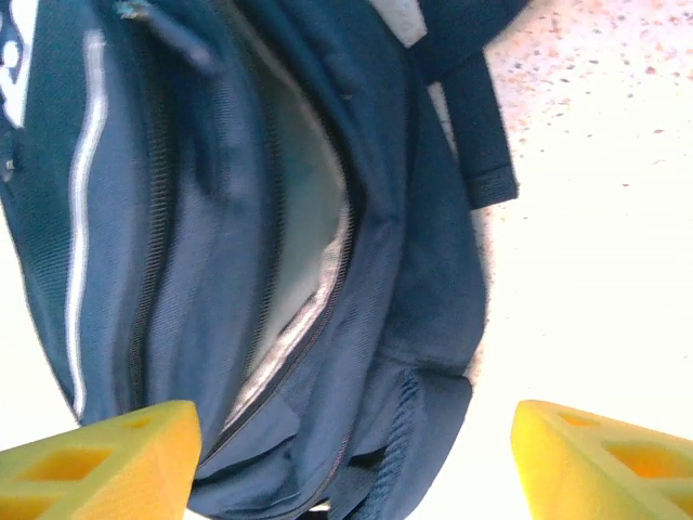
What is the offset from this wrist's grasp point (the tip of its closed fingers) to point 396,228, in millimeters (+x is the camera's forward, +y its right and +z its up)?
(55, 16, 47)

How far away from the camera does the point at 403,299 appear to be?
0.607ft

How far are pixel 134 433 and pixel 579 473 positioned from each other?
75mm

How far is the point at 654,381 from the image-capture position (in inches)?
6.57

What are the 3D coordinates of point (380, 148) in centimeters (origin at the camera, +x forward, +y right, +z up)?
(14.5, 1.1, 3.9)

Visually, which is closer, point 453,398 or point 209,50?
point 209,50

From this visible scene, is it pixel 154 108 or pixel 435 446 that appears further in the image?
pixel 435 446

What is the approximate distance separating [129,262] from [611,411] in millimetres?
196

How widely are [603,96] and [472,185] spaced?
6.4 centimetres

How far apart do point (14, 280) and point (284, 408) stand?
1.743 feet

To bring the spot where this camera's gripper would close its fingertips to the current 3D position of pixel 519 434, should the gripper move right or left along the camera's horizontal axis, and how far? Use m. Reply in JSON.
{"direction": "right", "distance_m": 0.035}

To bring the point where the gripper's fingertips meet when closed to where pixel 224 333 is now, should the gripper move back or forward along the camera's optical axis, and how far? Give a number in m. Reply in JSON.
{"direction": "forward", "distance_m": 0.048}

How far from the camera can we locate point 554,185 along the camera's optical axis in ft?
0.61

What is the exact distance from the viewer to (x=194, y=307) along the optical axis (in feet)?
0.47

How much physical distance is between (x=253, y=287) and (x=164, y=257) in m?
0.03

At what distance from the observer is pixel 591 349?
0.18m

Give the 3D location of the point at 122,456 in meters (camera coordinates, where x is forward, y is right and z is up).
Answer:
(0.067, -0.036, -0.031)

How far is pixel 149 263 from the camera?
13.9cm

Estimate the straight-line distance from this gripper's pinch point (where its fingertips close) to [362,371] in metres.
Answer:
0.07

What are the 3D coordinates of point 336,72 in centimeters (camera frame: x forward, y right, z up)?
(14.7, -0.4, 6.7)

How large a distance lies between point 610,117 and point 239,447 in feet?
0.74

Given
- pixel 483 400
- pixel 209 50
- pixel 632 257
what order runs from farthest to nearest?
pixel 483 400 → pixel 632 257 → pixel 209 50

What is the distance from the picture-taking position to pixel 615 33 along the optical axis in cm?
17.2

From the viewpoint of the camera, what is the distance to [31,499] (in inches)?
2.28

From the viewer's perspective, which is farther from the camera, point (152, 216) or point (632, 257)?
point (632, 257)

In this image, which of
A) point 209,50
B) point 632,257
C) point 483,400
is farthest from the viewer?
point 483,400

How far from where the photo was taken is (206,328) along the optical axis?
0.14 m
